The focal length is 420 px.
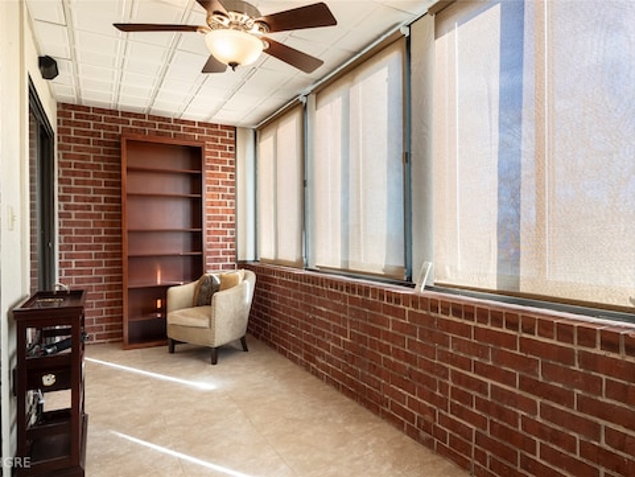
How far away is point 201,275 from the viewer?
5.37m

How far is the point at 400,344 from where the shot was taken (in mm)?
2700

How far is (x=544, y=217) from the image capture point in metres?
1.95

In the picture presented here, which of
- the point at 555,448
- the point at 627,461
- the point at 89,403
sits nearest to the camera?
the point at 627,461

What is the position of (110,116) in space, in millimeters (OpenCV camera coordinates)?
(-2428, -1436, 5175)

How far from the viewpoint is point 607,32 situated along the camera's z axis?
5.51 ft

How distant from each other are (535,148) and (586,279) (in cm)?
68

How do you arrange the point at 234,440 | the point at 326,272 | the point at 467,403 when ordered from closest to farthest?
1. the point at 467,403
2. the point at 234,440
3. the point at 326,272

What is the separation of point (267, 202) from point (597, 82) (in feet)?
13.9

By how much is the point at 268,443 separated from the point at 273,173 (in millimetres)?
3379

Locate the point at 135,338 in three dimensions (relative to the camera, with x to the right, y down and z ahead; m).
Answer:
(-2.15, 1.19, 5.18)

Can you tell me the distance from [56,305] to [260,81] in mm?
2671

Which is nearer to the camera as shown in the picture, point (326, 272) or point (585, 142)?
point (585, 142)

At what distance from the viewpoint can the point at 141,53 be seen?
3559 mm

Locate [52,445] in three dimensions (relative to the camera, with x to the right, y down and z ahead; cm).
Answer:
(-144, 113, 242)

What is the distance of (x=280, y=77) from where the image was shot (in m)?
3.94

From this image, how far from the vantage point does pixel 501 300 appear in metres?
2.17

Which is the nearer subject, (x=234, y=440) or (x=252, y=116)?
(x=234, y=440)

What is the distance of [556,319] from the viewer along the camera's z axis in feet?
5.62

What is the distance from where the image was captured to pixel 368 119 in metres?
3.30

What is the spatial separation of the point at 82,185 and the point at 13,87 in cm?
281

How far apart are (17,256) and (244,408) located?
1736 mm

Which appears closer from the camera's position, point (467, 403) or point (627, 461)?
point (627, 461)
